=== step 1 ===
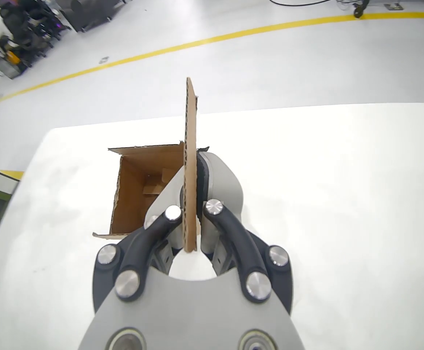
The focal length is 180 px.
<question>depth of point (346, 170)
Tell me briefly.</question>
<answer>Depth: 9.8 inches.</answer>
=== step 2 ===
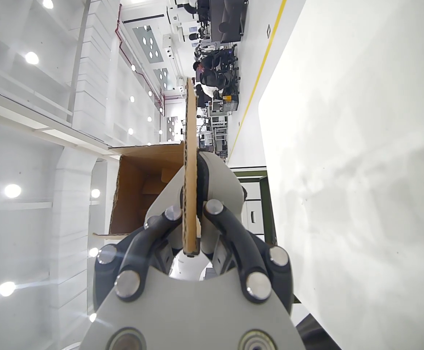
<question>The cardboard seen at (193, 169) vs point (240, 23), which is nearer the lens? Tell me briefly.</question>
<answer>The cardboard seen at (193, 169) is nearer.</answer>
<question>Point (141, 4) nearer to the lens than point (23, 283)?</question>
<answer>no</answer>
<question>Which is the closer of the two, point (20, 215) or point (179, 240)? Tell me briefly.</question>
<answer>Point (179, 240) is nearer the lens.</answer>
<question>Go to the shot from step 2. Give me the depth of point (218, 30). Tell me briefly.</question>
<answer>The depth is 103.0 inches.</answer>
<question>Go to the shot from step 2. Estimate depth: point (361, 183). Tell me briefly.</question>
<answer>8.9 inches from the camera.</answer>
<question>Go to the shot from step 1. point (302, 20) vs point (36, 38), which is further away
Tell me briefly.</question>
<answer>The more distant is point (36, 38).</answer>
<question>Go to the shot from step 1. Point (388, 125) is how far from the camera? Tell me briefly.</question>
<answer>It's roughly 10.0 inches from the lens.</answer>
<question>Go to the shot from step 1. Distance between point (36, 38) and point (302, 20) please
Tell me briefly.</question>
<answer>Somewhere around 138.5 inches.</answer>
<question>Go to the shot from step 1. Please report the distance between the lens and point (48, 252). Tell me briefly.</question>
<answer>Somewhere near 12.3 inches.</answer>
